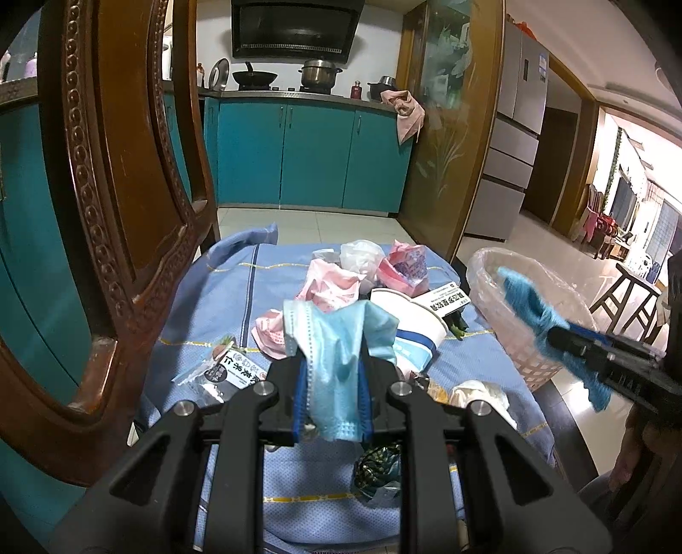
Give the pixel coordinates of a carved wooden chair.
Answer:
[106, 191]

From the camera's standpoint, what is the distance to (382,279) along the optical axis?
321mm

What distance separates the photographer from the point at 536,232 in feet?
7.984

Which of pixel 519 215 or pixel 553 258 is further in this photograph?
pixel 519 215

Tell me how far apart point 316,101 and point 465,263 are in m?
1.324

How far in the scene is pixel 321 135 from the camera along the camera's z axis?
1.436 metres

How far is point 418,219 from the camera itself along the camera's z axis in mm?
1535

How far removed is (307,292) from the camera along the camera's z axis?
0.266 metres

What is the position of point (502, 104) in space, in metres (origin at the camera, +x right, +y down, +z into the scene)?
(1.168, -1.152, 1.202)

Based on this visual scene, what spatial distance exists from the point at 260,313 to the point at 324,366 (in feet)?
0.746

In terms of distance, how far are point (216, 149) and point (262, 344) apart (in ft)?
4.912

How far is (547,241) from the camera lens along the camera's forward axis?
2.253 metres

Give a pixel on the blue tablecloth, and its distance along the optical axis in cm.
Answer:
(221, 298), 31.7 cm

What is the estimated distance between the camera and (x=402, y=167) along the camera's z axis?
5.278ft

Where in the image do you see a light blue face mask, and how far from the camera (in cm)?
[336,341], 10.1 cm

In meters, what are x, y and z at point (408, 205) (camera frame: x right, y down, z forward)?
(0.528, -0.467, 1.661)

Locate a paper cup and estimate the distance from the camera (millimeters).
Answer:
(413, 324), 244 millimeters

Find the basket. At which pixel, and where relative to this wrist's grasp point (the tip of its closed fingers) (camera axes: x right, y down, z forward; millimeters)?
(490, 294), offset (217, -9, 177)

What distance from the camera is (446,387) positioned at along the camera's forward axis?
23.1 centimetres

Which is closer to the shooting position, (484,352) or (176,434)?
(176,434)

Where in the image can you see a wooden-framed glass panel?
[447, 128]

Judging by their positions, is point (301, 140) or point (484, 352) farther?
point (301, 140)

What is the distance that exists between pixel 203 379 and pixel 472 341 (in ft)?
0.984
